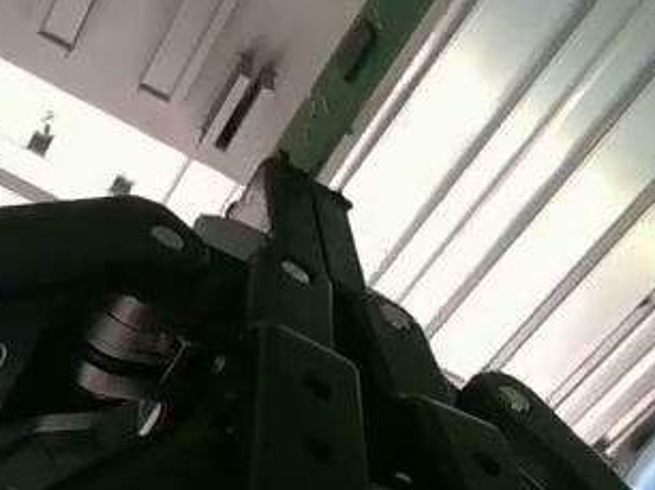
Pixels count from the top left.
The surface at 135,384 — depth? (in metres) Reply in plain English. From where the picture was taken, the surface at 135,384 is about 0.112m away.
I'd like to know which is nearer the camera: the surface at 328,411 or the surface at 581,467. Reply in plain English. The surface at 328,411 and the surface at 581,467 differ in depth, and the closer of them is the surface at 328,411.
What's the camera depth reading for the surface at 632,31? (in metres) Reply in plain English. The depth of the surface at 632,31 is 0.350m.
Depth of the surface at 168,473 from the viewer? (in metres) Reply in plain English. Looking through the camera, the surface at 168,473 is about 0.081m away.
